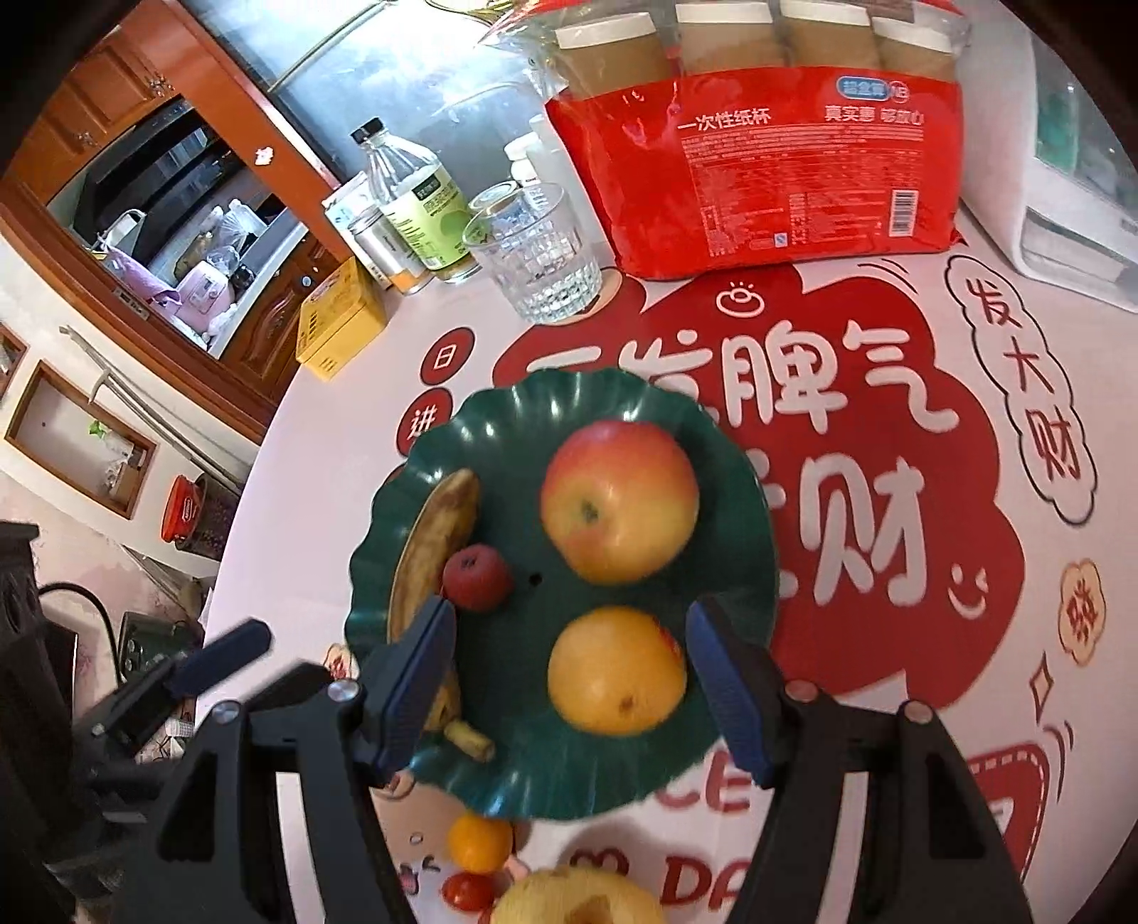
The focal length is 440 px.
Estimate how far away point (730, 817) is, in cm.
14.3
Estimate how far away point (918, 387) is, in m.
0.186
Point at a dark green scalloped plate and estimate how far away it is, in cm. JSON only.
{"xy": [517, 699], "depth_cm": 19.8}
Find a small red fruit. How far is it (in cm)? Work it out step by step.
Position in the image: (476, 578)
Opposite edges: (455, 553), (495, 607)
Span in pixels = √((495 - 455)² + (607 - 553)²) = 67 px
Actual span ≈ 3.4 cm
Distance = focal length × actual span / span in pixels = 440 × 3.4 / 67 = 22.3 cm
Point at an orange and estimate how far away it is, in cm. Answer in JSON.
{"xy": [614, 672], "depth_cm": 14.3}
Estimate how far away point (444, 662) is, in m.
0.102
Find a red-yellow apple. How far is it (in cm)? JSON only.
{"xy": [619, 501], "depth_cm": 16.5}
